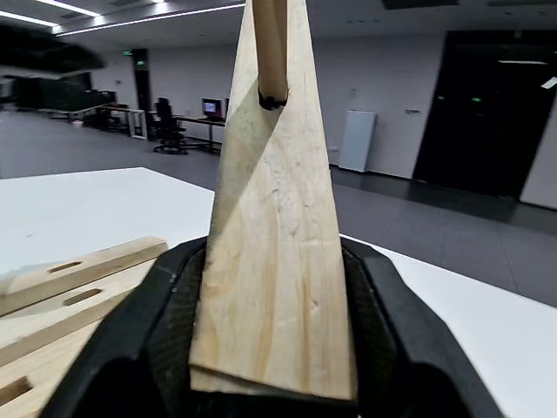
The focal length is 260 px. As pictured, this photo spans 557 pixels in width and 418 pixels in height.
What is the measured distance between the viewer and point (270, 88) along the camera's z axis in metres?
0.092

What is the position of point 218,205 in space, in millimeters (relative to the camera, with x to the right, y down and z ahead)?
(-19, -6, 82)

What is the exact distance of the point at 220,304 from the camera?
69 millimetres

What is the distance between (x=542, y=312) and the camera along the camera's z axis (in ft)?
1.086

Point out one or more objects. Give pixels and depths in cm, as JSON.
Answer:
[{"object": "leg", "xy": [274, 218], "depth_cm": 8.0}]

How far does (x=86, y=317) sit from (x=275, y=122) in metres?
0.232

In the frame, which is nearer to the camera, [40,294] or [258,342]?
[258,342]

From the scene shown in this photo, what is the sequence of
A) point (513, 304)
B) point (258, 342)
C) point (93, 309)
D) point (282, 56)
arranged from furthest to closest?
point (513, 304)
point (93, 309)
point (282, 56)
point (258, 342)

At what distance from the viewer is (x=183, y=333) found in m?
0.062

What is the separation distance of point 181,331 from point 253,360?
18 mm

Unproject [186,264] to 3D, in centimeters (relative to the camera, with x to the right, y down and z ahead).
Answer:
(-2.4, 1.0, 7.0)

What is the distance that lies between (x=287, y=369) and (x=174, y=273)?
1.41 inches

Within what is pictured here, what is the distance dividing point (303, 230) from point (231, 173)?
0.099 ft

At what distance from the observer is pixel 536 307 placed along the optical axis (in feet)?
1.107

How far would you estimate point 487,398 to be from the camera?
0.144ft

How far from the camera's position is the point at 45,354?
0.574ft

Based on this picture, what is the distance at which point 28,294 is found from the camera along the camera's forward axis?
0.235 m

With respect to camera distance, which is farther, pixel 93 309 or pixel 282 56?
pixel 93 309
